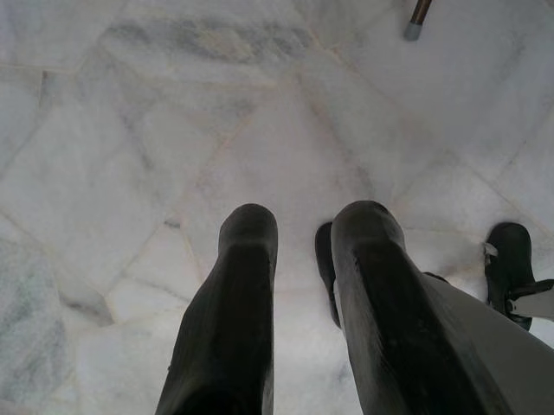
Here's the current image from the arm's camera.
Has the point at (87, 111) got more than 100 centimeters of space between it and the camera?
Answer:
No
In this picture, how far from the camera is the point at (207, 192)? Report lengths in cm. Digits only.
Answer:
63.1
For this image, determine the depth of the point at (154, 130). Report lengths in cm. Digits only.
Answer:
63.6
Camera distance of the point at (104, 171)? Report lengths in cm. Digits only.
Answer:
64.7
